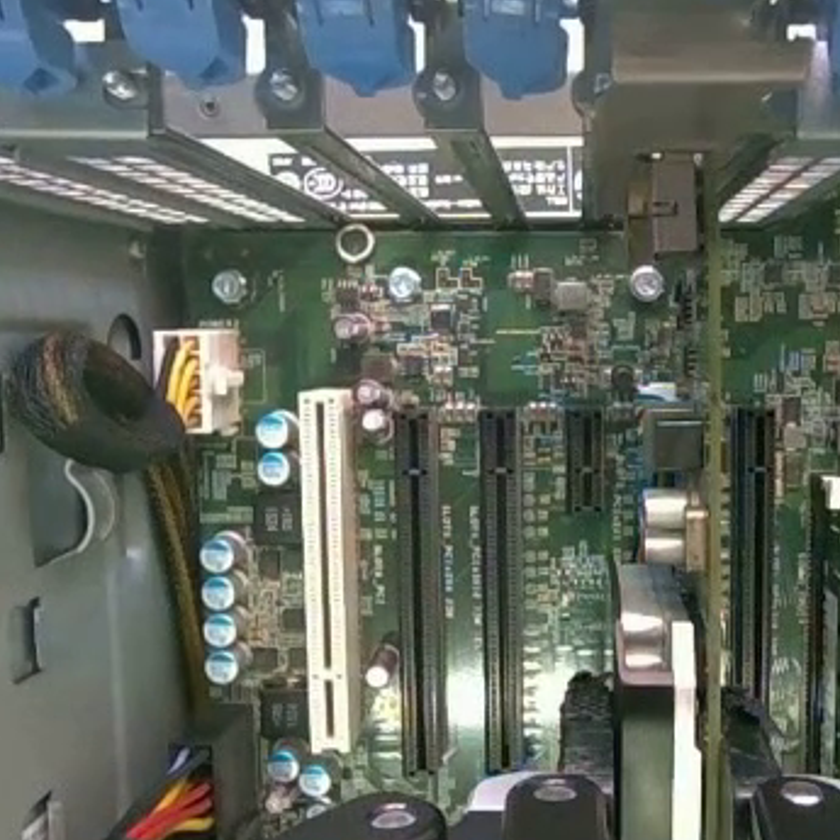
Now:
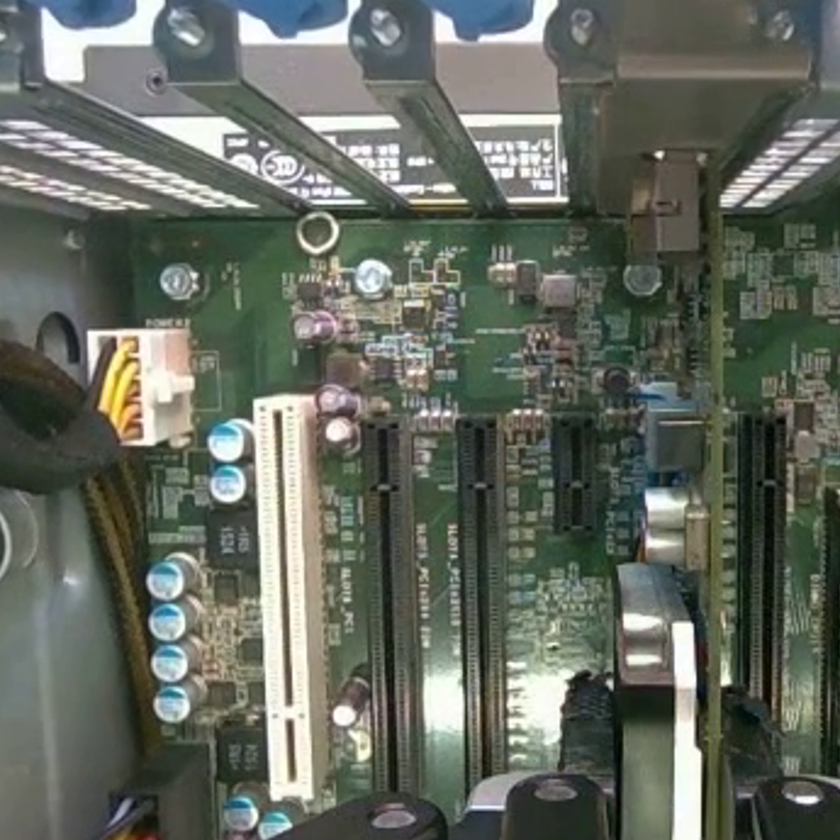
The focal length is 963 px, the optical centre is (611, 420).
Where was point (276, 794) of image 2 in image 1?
[316, 748]
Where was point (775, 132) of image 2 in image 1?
[762, 166]
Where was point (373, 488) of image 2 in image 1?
[405, 472]
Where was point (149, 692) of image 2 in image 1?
[200, 656]
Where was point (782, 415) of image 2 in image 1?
[772, 408]
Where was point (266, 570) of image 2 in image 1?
[309, 546]
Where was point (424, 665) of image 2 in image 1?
[448, 634]
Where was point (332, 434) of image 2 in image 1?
[367, 424]
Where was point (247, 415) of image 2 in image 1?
[291, 406]
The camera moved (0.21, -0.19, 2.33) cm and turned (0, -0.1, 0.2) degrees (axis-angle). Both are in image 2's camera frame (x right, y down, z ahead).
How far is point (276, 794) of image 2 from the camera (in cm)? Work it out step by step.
Same point in image 1: (316, 748)
Lens distortion: small
With the camera's turn undone = (316, 748) rotated by (0, 0.1, -0.2) degrees = (319, 749)
Disparity in y = 749 - 794 = -45 px
Pixels from centre = 749 - 420 = 329 px
Depth = (focal length × move down - pixels from centre × move ahead) / disparity = (963 × (-0.19) - 329 × 2.33) / (-45) = (-182.97 - 766.57) / (-45) = -949.54 / (-45) = 21.1 cm
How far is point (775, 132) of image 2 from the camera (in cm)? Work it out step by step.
Same point in image 1: (762, 166)
Lens distortion: small
With the camera's turn undone = (762, 166) rotated by (0, 0.1, -0.2) degrees = (763, 165)
Disparity in y = 165 - 132 = 33 px
Pixels from centre = 165 - 420 = -255 px
Depth = (focal length × move down - pixels from centre × move ahead) / disparity = (963 × (-0.19) - (-255) × 2.33) / 33 = (-182.97 - (-594.15)) / 33 = 411.18 / 33 = 12.5 cm
